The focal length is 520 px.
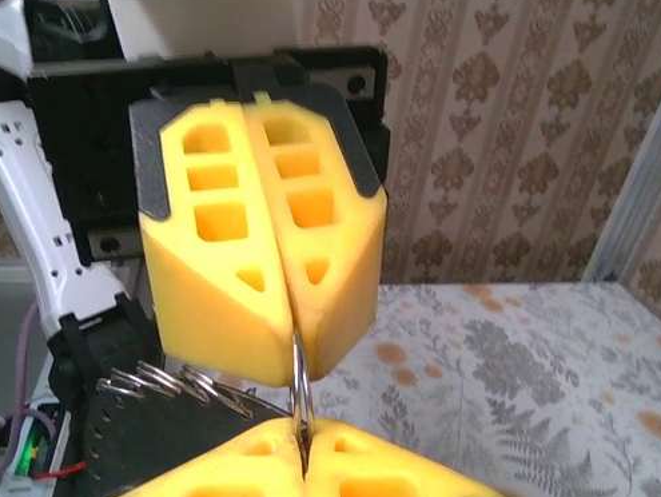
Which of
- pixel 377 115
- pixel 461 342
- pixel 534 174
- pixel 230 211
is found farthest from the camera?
pixel 534 174

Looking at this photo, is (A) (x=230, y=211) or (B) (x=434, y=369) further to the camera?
(B) (x=434, y=369)

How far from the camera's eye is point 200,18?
0.146m

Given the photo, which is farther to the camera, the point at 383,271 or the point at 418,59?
the point at 383,271

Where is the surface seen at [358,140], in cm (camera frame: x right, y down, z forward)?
(0.6, -2.5, 12.0)

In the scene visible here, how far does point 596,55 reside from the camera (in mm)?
737

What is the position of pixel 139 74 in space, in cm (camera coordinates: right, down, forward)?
(-4.9, -4.5, 13.0)

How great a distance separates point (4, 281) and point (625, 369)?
81.7 centimetres

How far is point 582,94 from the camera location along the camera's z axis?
76.4cm

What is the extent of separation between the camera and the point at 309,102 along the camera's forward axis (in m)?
0.128

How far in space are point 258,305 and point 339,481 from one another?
3.2 centimetres

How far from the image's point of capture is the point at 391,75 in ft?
2.277

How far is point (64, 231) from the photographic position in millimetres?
414

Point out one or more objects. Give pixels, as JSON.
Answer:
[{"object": "thin keyring", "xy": [301, 380]}]

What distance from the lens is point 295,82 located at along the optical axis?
0.441 ft

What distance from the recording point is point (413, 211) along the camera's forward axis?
2.666 ft

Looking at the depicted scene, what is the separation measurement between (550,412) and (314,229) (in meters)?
0.588

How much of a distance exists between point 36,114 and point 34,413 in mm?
474
